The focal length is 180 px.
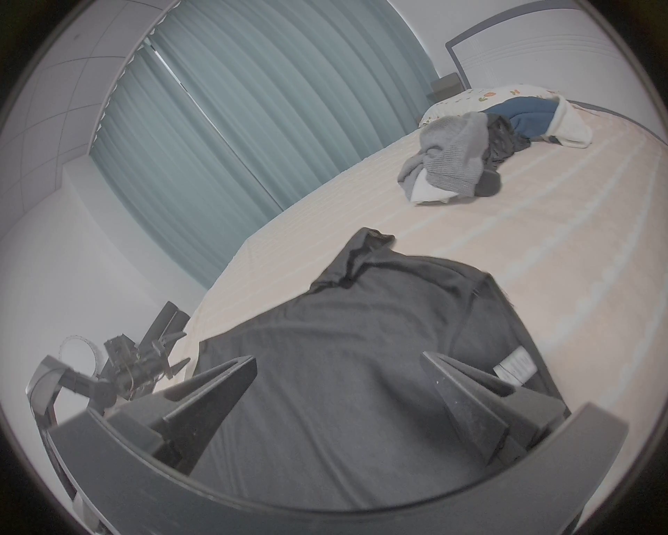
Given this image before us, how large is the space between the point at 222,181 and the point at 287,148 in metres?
0.66

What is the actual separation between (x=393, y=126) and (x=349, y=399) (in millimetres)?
1585

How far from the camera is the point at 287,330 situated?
0.27m

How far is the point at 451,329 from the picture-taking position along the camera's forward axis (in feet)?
0.46

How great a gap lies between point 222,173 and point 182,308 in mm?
1667

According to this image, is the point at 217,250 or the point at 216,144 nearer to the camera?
the point at 216,144

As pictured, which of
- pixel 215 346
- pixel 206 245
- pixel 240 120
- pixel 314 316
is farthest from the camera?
pixel 206 245

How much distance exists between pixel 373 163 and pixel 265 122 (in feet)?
3.19

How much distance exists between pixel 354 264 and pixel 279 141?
1.40 metres

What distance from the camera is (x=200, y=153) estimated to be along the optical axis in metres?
1.16

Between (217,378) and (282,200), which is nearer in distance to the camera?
(217,378)

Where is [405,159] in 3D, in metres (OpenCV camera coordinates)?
(0.254, -0.382, 0.552)

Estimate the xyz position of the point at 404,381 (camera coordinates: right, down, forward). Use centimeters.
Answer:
(6.1, 9.7, 13.2)

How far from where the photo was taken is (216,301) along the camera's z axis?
65.0 cm

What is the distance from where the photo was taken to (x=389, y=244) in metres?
0.27

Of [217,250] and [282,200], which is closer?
[282,200]

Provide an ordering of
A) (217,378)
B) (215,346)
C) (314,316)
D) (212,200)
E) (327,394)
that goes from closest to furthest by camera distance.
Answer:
1. (217,378)
2. (327,394)
3. (314,316)
4. (215,346)
5. (212,200)

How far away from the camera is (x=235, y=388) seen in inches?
2.71

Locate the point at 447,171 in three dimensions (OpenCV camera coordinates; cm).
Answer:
(17.2, -14.4, 22.3)

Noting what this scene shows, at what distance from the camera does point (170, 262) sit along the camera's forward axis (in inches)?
70.93

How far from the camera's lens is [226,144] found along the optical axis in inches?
45.34

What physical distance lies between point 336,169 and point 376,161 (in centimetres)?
64.0

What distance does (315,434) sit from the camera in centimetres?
13.3
